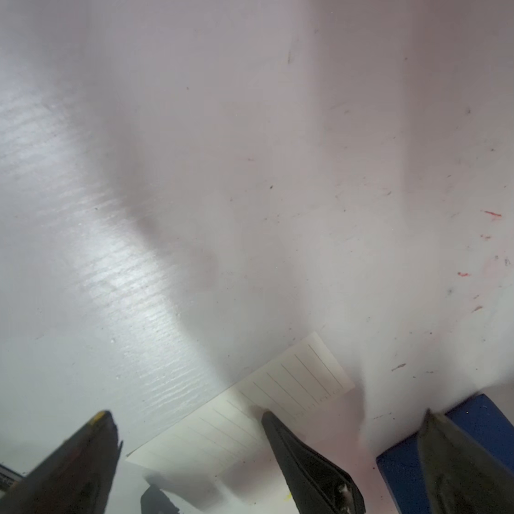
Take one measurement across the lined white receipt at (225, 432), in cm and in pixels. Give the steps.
Actual span ≈ 13.9 cm
Opposite edges: (163, 474), (336, 360)
Span in the image = √((336 − 163)² + (474 − 360)²) = 207 px
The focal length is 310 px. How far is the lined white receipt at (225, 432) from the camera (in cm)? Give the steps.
Depth = focal length × actual span / span in the image = 310 × 13.9 / 207 = 20.8 cm
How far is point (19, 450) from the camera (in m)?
0.165
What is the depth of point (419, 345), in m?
0.211
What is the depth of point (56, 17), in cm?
8.6
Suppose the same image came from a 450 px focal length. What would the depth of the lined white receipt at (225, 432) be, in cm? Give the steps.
Depth = focal length × actual span / span in the image = 450 × 13.9 / 207 = 30.2 cm
